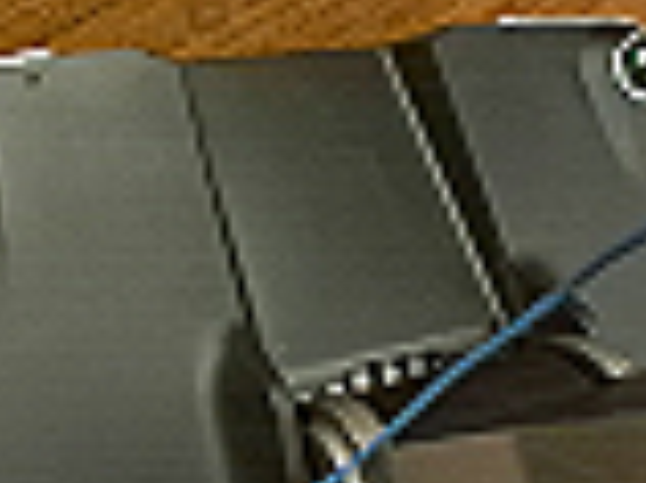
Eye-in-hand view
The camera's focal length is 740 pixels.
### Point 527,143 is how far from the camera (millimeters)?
Approximately 565 mm

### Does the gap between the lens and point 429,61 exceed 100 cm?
Nope

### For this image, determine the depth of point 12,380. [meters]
Approximately 0.386 m

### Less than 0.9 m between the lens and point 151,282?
Yep

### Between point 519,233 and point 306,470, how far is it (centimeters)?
Approximately 24.8 cm

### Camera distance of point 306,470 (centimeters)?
Approximately 37.7 cm

